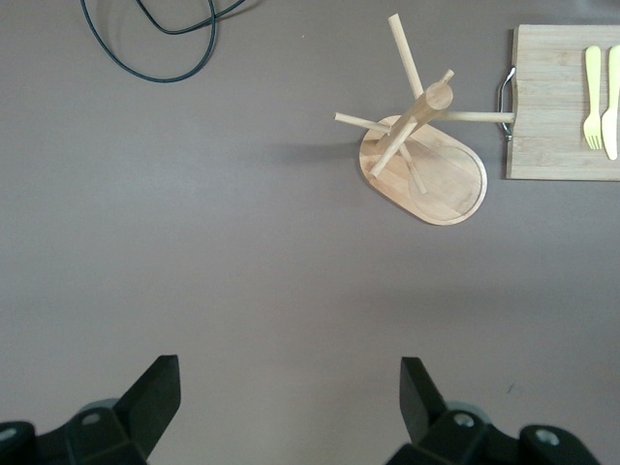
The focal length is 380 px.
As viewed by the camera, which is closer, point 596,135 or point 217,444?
point 596,135

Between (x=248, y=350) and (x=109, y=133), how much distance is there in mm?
431

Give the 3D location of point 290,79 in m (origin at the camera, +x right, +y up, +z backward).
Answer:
(-0.037, 0.255, -0.609)

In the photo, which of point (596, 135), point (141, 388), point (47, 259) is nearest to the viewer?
point (141, 388)

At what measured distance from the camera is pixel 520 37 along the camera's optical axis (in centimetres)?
58.3

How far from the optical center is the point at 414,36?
0.601 meters

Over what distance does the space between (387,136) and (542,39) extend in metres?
0.300

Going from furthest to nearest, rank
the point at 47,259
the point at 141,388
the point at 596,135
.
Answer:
the point at 47,259
the point at 596,135
the point at 141,388

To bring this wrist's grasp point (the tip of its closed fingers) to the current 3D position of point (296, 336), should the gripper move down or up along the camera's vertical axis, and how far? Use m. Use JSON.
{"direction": "down", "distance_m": 0.108}

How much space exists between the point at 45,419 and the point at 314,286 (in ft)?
1.740

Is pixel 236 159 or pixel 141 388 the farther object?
pixel 236 159

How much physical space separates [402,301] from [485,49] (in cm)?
43.2

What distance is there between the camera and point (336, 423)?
2.130 ft

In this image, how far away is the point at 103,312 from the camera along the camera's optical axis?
2.099 feet

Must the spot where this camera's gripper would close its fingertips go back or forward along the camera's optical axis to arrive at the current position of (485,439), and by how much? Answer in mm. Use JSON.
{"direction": "back", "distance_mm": 65}

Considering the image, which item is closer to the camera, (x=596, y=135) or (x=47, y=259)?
(x=596, y=135)

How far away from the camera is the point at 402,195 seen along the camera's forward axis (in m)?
0.612

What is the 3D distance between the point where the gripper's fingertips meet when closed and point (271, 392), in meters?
0.529

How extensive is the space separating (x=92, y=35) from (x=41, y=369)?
57.3 centimetres

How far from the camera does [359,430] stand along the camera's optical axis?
0.650m

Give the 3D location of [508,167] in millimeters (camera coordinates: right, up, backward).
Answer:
(315, 113, -604)

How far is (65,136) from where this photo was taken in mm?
619

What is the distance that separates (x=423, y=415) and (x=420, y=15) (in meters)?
0.649

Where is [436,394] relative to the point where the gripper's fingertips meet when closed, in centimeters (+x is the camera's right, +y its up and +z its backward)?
(5.0, 1.1, 4.3)

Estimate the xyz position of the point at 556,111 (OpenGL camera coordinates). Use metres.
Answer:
(0.386, 0.198, -0.590)

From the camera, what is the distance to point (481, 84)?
0.605m

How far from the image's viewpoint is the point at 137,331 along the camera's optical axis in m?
0.641
